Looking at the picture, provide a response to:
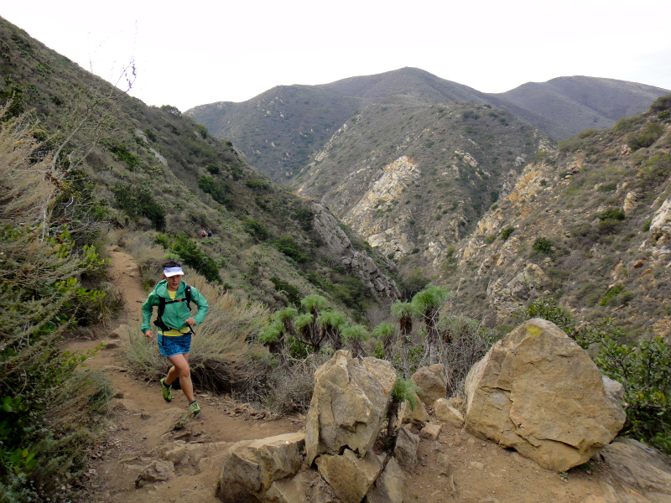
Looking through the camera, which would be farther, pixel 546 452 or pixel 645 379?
pixel 645 379

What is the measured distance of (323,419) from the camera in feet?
7.48

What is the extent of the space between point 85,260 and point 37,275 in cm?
48

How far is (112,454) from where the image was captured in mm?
2623

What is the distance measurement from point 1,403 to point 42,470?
0.44 metres

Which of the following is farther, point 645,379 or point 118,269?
point 118,269

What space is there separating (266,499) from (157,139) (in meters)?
27.3

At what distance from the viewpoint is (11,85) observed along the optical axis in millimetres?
12055

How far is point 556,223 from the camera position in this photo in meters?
18.4

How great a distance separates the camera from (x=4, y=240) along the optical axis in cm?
209

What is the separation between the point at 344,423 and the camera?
2201 millimetres

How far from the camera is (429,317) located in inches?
196

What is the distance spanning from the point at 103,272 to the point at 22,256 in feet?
14.9

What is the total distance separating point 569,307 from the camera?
45.4 ft

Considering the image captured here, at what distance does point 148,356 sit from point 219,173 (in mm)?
24428

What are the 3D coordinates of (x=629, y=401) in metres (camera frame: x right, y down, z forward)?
(2.68, 1.37, 3.00)

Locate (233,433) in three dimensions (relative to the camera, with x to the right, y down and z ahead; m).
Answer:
(-1.00, 1.79, 3.22)

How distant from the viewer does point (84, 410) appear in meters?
2.32

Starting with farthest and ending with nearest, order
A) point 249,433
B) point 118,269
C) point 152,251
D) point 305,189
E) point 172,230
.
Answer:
point 305,189, point 172,230, point 152,251, point 118,269, point 249,433

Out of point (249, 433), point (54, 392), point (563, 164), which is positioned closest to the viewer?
point (54, 392)

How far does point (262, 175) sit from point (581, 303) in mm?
27149

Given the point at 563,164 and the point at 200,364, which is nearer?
the point at 200,364

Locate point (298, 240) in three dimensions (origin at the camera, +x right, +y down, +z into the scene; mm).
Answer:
(-2829, -858, 24938)
